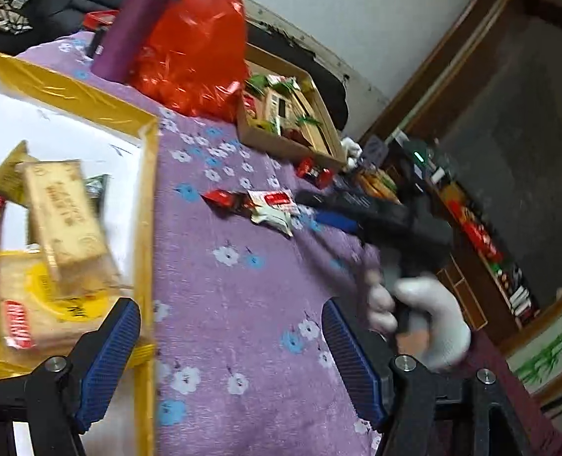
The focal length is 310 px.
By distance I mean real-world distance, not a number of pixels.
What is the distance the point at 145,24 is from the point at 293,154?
30.2 centimetres

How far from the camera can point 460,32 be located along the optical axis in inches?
53.94

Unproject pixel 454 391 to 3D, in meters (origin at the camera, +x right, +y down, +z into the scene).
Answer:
(0.051, 0.045, 0.067)

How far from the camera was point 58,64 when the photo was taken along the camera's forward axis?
0.289 metres

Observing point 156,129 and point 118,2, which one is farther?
point 118,2

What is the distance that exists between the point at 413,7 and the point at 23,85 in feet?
7.088

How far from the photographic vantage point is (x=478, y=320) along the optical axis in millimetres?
935

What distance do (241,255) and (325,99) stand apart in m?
1.580

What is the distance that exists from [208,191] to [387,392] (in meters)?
0.292

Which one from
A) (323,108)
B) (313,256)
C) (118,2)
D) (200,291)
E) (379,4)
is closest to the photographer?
(200,291)

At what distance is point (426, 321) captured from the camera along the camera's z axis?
0.250 metres

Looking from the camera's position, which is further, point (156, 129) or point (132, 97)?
point (132, 97)

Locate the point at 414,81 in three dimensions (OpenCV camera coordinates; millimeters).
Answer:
(846, -865, 1585)

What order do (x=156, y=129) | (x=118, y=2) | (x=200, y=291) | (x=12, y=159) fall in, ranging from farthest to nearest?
1. (x=118, y=2)
2. (x=156, y=129)
3. (x=200, y=291)
4. (x=12, y=159)

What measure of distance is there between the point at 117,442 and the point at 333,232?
389 mm

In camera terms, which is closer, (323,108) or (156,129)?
(156,129)

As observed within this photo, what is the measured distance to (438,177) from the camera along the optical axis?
1.392 m

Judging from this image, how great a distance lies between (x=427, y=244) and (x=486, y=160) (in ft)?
5.818

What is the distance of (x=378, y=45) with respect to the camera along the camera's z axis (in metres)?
1.662

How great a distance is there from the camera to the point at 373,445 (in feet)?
0.736

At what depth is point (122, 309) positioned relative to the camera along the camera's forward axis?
0.099m

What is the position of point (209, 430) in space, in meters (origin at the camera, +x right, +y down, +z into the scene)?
(-0.039, 0.126, 0.156)

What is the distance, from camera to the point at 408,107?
168.2 cm
